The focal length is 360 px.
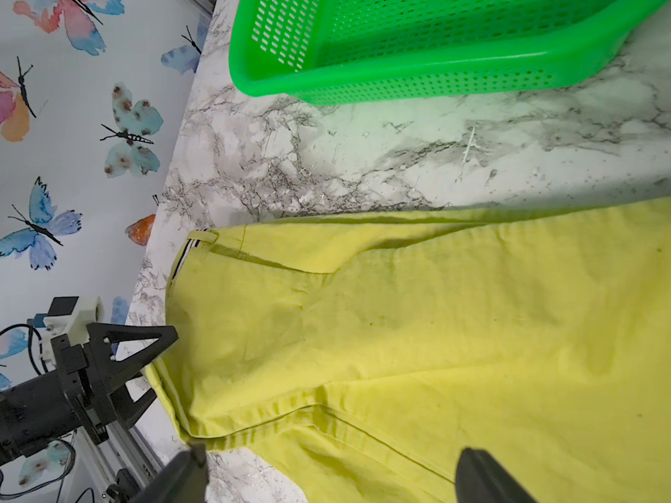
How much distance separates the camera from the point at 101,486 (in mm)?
561

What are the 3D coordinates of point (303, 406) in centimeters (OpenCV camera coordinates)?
(-2.9, 13.2, 32.0)

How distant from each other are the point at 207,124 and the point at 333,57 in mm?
249

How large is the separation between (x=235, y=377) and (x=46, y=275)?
467 millimetres

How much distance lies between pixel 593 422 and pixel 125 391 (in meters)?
0.38

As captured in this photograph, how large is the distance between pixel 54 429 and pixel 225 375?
0.14 metres

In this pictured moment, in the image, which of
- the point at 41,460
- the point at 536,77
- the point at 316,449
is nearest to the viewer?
the point at 536,77

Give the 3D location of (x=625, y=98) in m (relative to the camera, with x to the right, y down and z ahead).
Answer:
(0.202, -0.099, 0.265)

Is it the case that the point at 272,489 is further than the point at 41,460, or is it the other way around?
the point at 41,460

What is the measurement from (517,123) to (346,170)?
16.5 centimetres

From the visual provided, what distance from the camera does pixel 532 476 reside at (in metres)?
0.23

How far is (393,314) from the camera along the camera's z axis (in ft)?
0.90

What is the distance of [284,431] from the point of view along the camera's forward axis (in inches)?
12.95

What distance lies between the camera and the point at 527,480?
9.21 inches

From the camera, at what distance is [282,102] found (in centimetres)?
48.0

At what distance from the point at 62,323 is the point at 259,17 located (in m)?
0.36

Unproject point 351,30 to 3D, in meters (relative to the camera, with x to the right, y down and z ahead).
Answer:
(0.017, -0.234, 0.423)

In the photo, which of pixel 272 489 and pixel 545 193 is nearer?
pixel 545 193

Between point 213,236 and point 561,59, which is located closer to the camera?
point 561,59

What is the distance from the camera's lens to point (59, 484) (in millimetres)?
656

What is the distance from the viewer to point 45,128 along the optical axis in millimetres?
540

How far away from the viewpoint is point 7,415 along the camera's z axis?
0.893 feet

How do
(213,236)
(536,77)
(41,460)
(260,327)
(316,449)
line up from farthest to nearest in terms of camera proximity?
(41,460) > (213,236) > (260,327) > (316,449) > (536,77)
